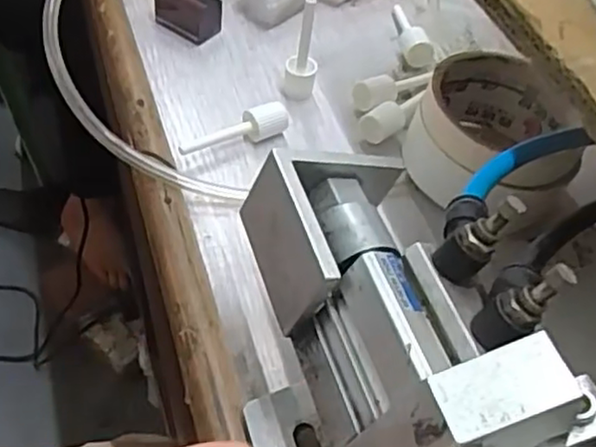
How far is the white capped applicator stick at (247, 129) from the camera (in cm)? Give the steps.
Opposite edges: (180, 150), (289, 114)
Actual span ~ 6.4 cm
Span in the image = sqrt((289 - 180)**2 + (150 - 114)**2) = 115 px
Focal length ~ 680 px
Depth = focal length * actual span / span in the image = 680 * 6.4 / 115 = 37.8 cm
